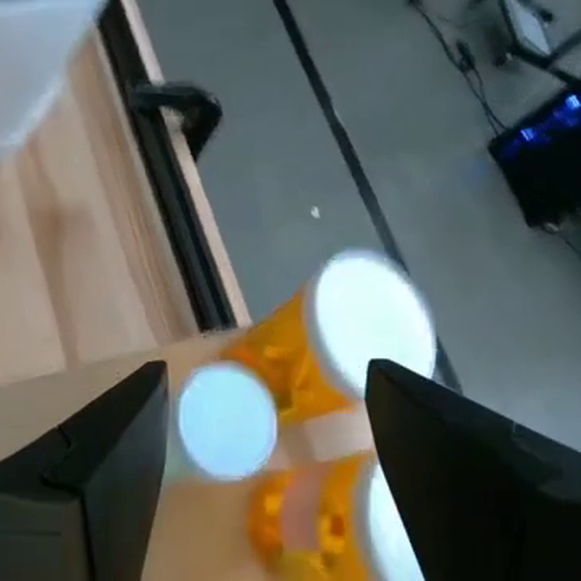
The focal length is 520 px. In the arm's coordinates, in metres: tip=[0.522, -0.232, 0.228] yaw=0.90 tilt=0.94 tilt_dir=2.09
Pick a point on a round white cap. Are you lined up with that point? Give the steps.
Round white cap: pixel (225, 404)
Spot straight below the gripper: (235, 404)
Error right in the picture ≈ -0.003 m
Error up in the picture ≈ 0.000 m
Picture right, in the arm's axes = (cos(yaw), sin(yaw)) = (cos(0.90), sin(0.90)) = (0.622, 0.783)
Picture up, in the arm's axes = (-sin(yaw), cos(yaw)) = (-0.783, 0.622)
Move = error right * picture right + error up * picture up = -0.003 * (0.622, 0.783) + 0.000 * (-0.783, 0.622) = (-0.002, -0.002) m
Goal = tip + move = (0.522, -0.232) + (-0.002, -0.002) = (0.520, -0.234) m
Length of the move = sqrt((-0.002)^2 + (-0.002)^2) = 0.003 m
Lined up (within 0.02 m)? 0.003 < 0.02, so yes
